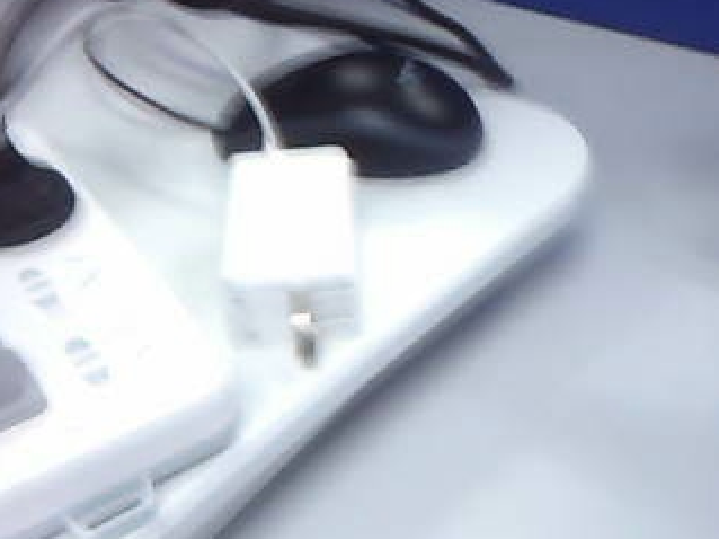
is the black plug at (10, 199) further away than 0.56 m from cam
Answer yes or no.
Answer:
No
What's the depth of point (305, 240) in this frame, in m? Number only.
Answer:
0.339
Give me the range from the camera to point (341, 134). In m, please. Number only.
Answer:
0.401
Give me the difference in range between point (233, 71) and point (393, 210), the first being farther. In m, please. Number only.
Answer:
0.085
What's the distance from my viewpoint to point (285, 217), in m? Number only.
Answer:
0.348
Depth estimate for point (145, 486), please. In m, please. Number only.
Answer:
0.286
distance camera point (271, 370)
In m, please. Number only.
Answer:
0.334
